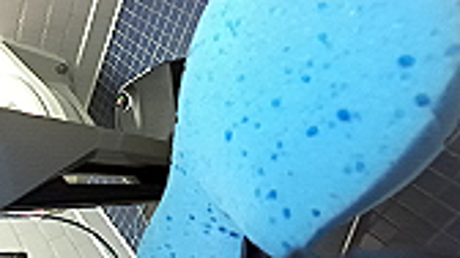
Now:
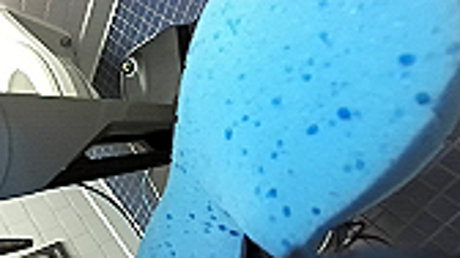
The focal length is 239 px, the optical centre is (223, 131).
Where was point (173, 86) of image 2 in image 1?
[167, 123]
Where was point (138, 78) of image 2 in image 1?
[132, 112]
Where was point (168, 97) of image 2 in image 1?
[163, 133]
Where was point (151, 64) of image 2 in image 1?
[146, 100]
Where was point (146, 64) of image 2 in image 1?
[140, 99]
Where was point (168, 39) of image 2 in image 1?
[162, 76]
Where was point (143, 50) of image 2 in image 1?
[137, 85]
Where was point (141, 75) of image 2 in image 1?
[135, 110]
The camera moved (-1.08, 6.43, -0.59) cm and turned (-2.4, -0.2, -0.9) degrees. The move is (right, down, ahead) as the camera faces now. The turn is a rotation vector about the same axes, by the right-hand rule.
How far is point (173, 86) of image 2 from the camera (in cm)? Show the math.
In image 1: (167, 123)
Lens distortion: small
Corrected for the turn = (167, 123) rotated by (2.4, 0.2, 0.9) degrees = (168, 112)
Shift in y = 112 - 86 = 26 px
Pixels from centre = 112 - 131 = -19 px
Depth = (focal length * move down - pixels from centre * move ahead) / shift = (239 * 6.43 - (-19) * (-0.59)) / 26 = (1536.77 - 11.21) / 26 = 1525.56 / 26 = 58.7 cm
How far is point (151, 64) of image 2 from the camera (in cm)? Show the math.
In image 1: (146, 100)
Lens distortion: small
Corrected for the turn = (146, 100) rotated by (2.4, 0.2, 0.9) degrees = (147, 89)
Shift in y = 89 - 64 = 25 px
Pixels from centre = 89 - 131 = -42 px
Depth = (focal length * move down - pixels from centre * move ahead) / shift = (239 * 6.43 - (-42) * (-0.59)) / 25 = (1536.77 - 24.78) / 25 = 1511.99 / 25 = 60.5 cm
